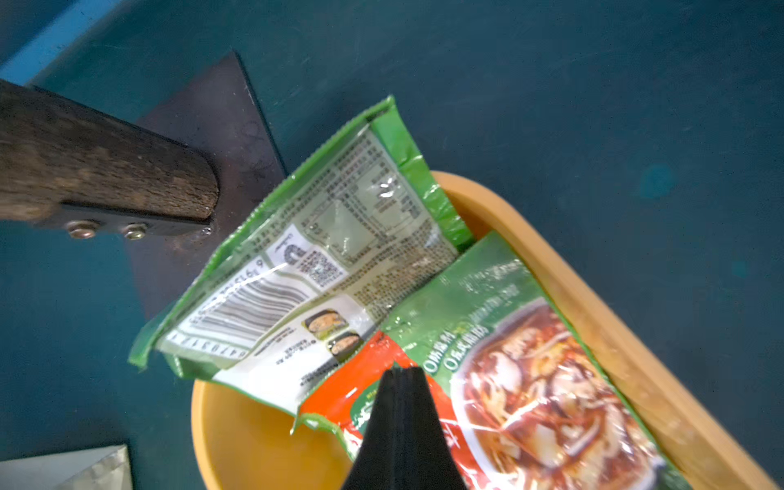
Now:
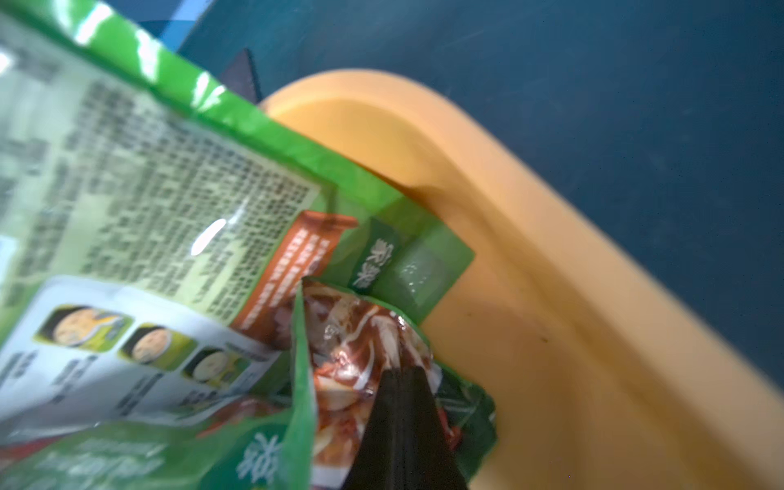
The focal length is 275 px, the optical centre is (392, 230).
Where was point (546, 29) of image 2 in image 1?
[501, 121]
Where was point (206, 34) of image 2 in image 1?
[163, 20]
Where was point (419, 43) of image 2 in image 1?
[417, 106]
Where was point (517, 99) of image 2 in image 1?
[485, 162]
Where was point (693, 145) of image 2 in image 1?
[566, 203]
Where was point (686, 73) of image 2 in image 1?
[566, 165]
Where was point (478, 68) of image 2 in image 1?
[460, 136]
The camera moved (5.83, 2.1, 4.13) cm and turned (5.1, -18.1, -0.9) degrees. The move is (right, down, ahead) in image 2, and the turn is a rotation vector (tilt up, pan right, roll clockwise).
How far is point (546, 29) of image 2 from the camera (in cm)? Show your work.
Same point in image 1: (501, 121)
Lens distortion: small, but non-square pixels can throw off triangulation
Depth by eye ≈ 9.6 cm
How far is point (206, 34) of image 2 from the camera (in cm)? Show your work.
Same point in image 1: (163, 20)
Lens distortion: small, but non-square pixels can throw off triangulation
Depth by eye ≈ 23.5 cm
